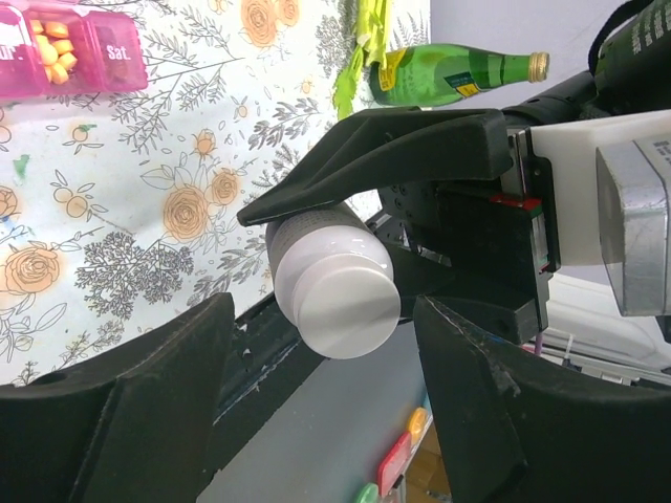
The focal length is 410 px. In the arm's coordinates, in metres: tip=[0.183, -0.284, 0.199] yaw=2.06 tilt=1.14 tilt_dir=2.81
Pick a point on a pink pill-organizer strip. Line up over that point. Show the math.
Pink pill-organizer strip: pixel (103, 37)
Where the gripper would land: (323, 304)
Error right in the picture ≈ 0.016 m (as if seen from straight overhead; perspective puts the point's pixel left of the landing spot)
Error up in the picture ≈ 0.117 m
Picture right, in the arm's axes = (cos(yaw), sin(yaw)) = (cos(2.06), sin(2.06)) = (-0.470, 0.883)
Picture up, in the arm's axes = (-sin(yaw), cos(yaw)) = (-0.883, -0.470)
Move = error right * picture right + error up * picture up = 0.016 * (-0.470, 0.883) + 0.117 * (-0.883, -0.470) = (-0.111, -0.041) m
New position = tip + move = (0.183, -0.284) + (-0.111, -0.041) = (0.072, -0.325) m
Length of the move = sqrt((-0.111)^2 + (-0.041)^2) = 0.118 m
Lined up before moving (within 0.02 m)? 0.118 >= 0.02, so no
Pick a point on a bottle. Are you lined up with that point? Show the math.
Bottle: pixel (434, 73)
Where the gripper would land: (323, 304)
Error right in the picture ≈ 0.347 m
Error up in the picture ≈ 0.149 m
Picture right, in the arm's axes = (cos(yaw), sin(yaw)) = (cos(2.06), sin(2.06)) = (-0.470, 0.883)
Picture up, in the arm's axes = (-sin(yaw), cos(yaw)) = (-0.883, -0.470)
Move = error right * picture right + error up * picture up = 0.347 * (-0.470, 0.883) + 0.149 * (-0.883, -0.470) = (-0.295, 0.236) m
New position = tip + move = (0.183, -0.284) + (-0.295, 0.236) = (-0.112, -0.048) m
Length of the move = sqrt((-0.295)^2 + 0.236^2) = 0.378 m
Lined up (within 0.02 m)? 0.378 >= 0.02, so no
